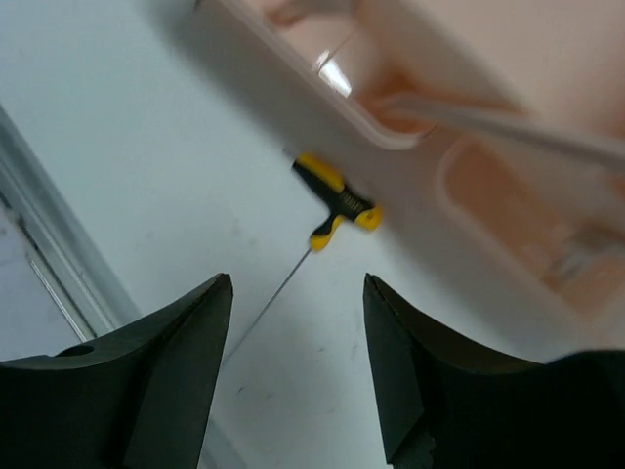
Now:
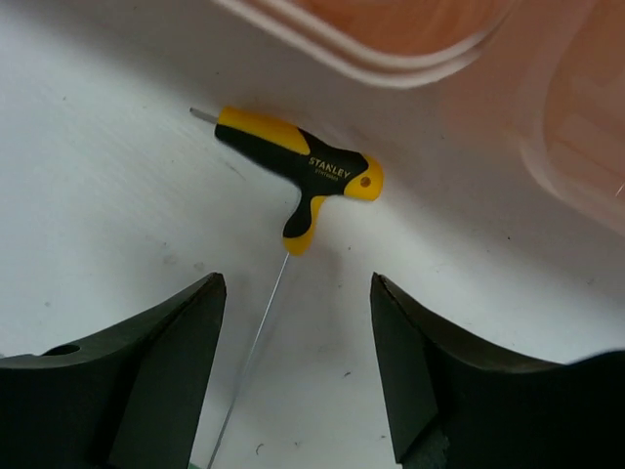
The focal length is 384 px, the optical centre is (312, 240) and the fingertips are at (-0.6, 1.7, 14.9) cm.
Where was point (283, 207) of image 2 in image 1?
[316, 219]
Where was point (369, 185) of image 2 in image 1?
[372, 218]
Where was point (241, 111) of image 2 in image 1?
[312, 157]
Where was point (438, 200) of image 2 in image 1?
[411, 244]
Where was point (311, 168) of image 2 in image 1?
[340, 199]
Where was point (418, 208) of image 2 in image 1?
[398, 245]
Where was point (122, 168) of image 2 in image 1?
[233, 173]
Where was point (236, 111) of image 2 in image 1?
[309, 157]
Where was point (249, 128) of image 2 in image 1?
[313, 168]
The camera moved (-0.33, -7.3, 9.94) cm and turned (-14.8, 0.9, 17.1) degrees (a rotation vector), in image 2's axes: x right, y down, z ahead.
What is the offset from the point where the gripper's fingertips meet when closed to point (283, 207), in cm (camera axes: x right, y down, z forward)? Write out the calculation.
Match in image 1: (316, 219)
Lens distortion: small
Without the rotation = (316, 219) rotated by (14.8, -0.9, -17.1) degrees = (288, 118)
Shift in y = 118 - 207 = -89 px
Pixels from centre = 118 - 240 = -122 px
Depth = (focal length · move down - pixels from centre · move ahead) / shift = (384 · (-7.3) - (-122) · 9.94) / (-89) = (-2803.2 - (-1212.68)) / (-89) = -1590.52 / (-89) = 17.9 cm
Right of the camera = (x - centre x) · depth / focal length = (283 - 312) · 17.9 / 384 = -1.4 cm
Down from the camera = (y - centre y) · depth / focal length = (207 - 240) · 17.9 / 384 = -1.5 cm
Offset = (right, down, depth) - fingertips = (-1.4, -1.5, 17.9) - (-0.6, 1.7, 14.9) = (-0.8, -3.2, 3.0) cm
Is that point where the fingertips would close? no
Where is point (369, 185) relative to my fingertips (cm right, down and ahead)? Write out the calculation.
Match in image 1: (372, 218)
Lens distortion: small
Without the rotation = (372, 218) rotated by (14.8, -0.9, -17.1) degrees = (344, 99)
Shift in y = 99 - 185 = -86 px
Pixels from centre = 99 - 240 = -141 px
Depth = (focal length · move down - pixels from centre · move ahead) / shift = (384 · (-7.3) - (-141) · 9.94) / (-86) = (-2803.2 - (-1401.54)) / (-86) = -1401.66 / (-86) = 16.3 cm
Right of the camera = (x - centre x) · depth / focal length = (369 - 312) · 16.3 / 384 = 2.4 cm
Down from the camera = (y - centre y) · depth / focal length = (185 - 240) · 16.3 / 384 = -2.3 cm
Offset = (right, down, depth) - fingertips = (2.4, -2.3, 16.3) - (-0.6, 1.7, 14.9) = (3.0, -4.0, 1.4) cm
Is that point where the fingertips would close? no
